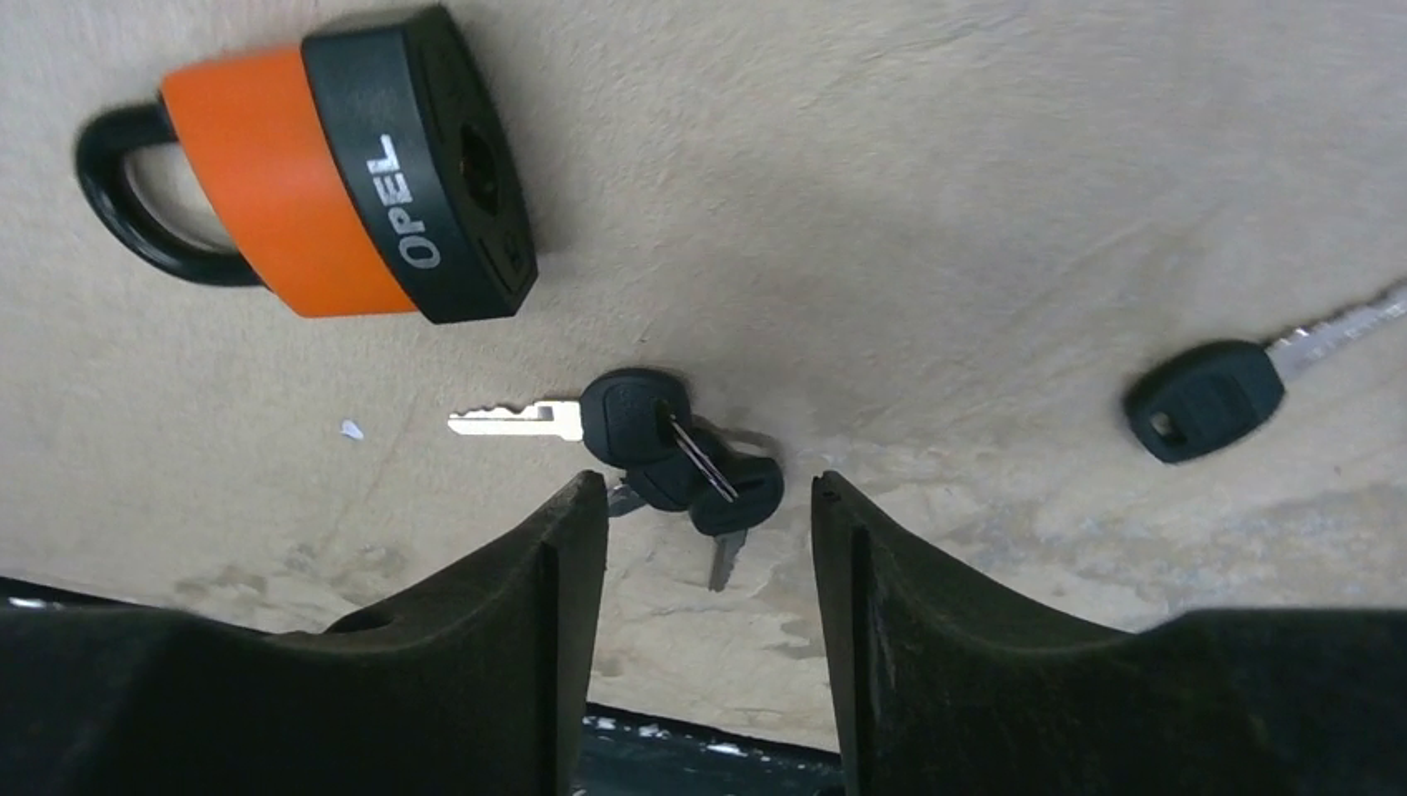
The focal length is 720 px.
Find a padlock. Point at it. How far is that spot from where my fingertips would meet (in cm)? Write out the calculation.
Where the fingertips would meet: at (709, 483), depth ≈ 15.0 cm
Padlock: at (334, 131), depth ≈ 9.8 cm
Ahead = object depth - fingertip depth = 9.8 - 15.0 = -5.2 cm
Right of the fingertips ≈ -5.1 cm
Down from the fingertips ≈ -5.3 cm
Total distance = √(ahead² + right² + down²) = √((-5.2)² + (-5.1)² + (-5.3)²) = 9.0 cm
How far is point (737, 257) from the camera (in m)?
0.14
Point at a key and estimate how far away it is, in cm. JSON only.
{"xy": [1208, 397], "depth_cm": 14.5}
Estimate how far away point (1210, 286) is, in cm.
13.6
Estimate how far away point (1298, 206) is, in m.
0.12
